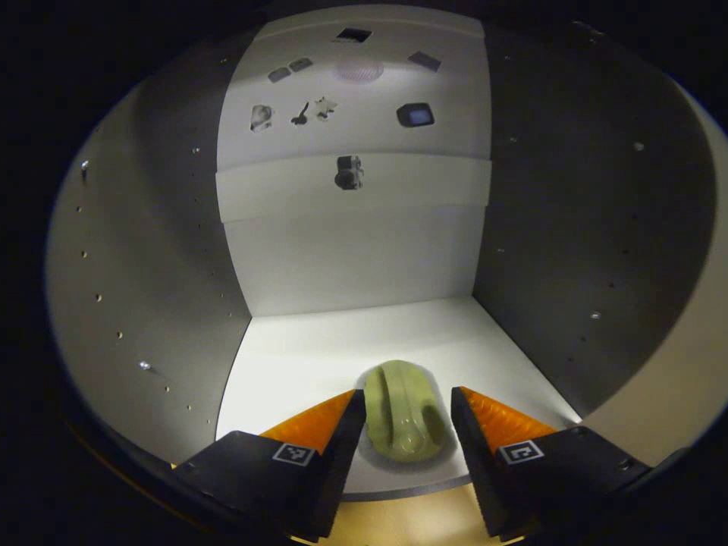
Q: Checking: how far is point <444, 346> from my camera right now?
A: 10.7 inches
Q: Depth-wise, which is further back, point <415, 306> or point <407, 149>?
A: Point <415, 306>
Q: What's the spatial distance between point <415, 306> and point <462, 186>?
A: 8.4 inches
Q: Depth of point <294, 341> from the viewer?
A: 11.9 inches
